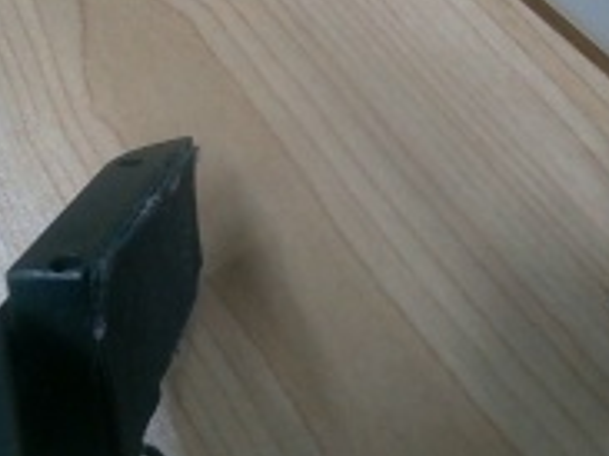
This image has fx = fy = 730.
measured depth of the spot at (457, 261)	11 centimetres
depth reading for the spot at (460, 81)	12 centimetres
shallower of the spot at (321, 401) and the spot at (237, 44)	the spot at (321, 401)
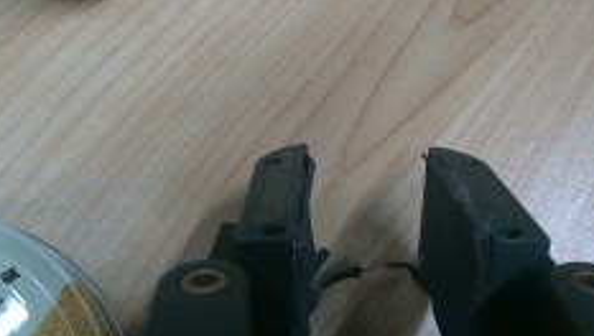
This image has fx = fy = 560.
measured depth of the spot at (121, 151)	12 centimetres
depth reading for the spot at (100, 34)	13 centimetres
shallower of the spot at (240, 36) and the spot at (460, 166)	the spot at (460, 166)
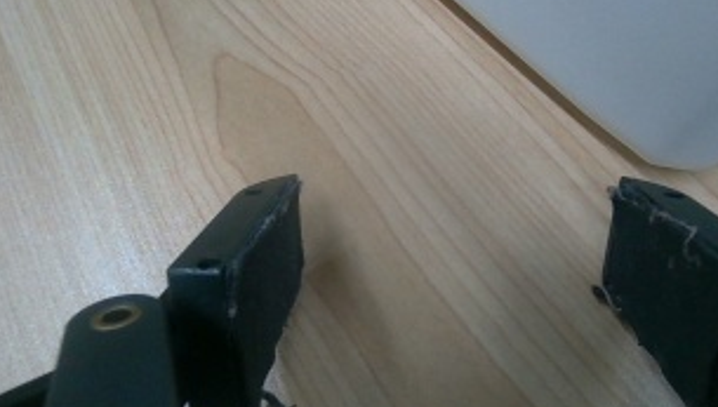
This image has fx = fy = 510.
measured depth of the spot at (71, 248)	12 centimetres
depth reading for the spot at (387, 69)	13 centimetres
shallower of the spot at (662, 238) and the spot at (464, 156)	the spot at (662, 238)
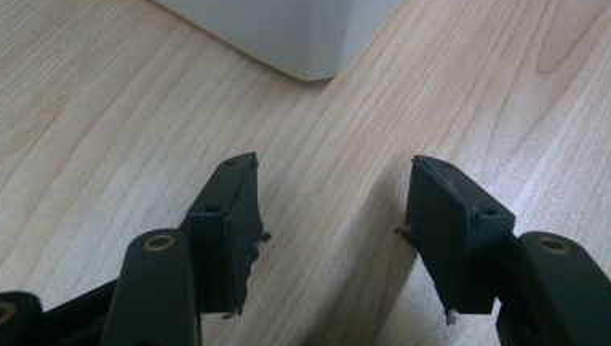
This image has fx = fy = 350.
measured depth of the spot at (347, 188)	11 centimetres
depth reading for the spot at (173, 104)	12 centimetres
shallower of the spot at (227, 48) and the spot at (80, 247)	the spot at (80, 247)
